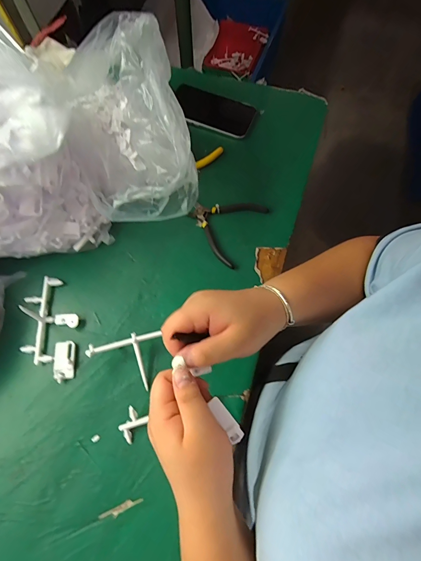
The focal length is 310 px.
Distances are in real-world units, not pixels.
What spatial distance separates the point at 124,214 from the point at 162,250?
0.09 m

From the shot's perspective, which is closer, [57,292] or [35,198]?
[35,198]

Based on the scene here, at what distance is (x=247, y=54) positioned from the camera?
1.55 meters

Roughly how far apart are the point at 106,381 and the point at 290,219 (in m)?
0.35

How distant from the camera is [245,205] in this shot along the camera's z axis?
488mm

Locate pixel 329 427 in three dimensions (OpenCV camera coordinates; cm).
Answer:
(9.0, 11.2, 23.7)

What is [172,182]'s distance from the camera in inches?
14.50

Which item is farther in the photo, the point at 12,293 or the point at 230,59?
the point at 230,59

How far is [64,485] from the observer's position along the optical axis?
0.37m

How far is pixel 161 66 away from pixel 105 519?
1.821 feet

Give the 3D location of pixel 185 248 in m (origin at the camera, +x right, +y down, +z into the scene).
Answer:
(-0.038, -0.048, 0.465)

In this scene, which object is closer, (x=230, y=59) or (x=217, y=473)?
(x=217, y=473)

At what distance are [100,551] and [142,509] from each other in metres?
0.06

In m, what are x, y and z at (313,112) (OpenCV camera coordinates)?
(0.176, -0.286, 0.536)

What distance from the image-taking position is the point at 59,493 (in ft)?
1.19

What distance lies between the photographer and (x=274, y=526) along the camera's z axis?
0.758 feet

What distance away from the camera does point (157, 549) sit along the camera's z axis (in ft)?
1.14

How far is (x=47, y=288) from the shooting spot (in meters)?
0.44

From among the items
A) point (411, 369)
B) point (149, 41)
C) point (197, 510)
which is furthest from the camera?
point (149, 41)

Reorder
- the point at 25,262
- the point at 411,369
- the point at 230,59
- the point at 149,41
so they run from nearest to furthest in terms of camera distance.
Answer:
the point at 411,369, the point at 149,41, the point at 25,262, the point at 230,59

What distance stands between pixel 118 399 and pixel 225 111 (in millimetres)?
482

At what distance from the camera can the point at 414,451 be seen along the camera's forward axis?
19.2 cm

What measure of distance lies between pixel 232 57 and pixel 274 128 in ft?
4.43
